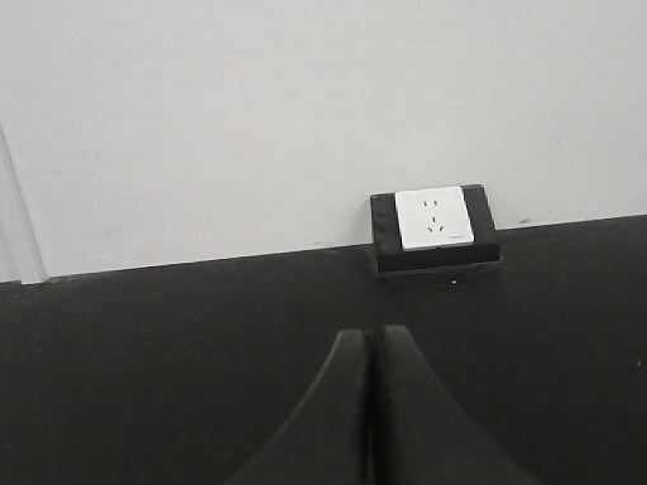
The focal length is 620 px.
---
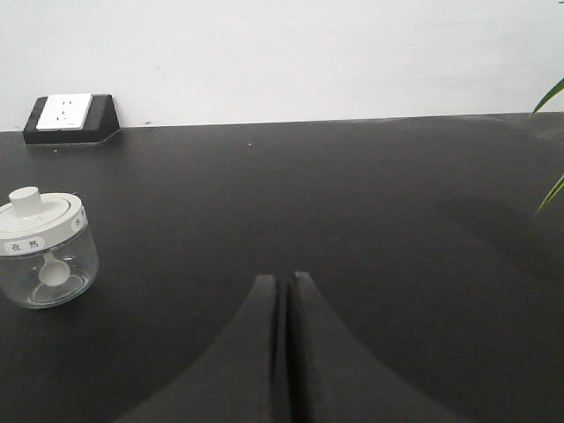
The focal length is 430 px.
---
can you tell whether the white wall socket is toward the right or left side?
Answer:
left
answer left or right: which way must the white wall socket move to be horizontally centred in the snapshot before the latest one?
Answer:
left
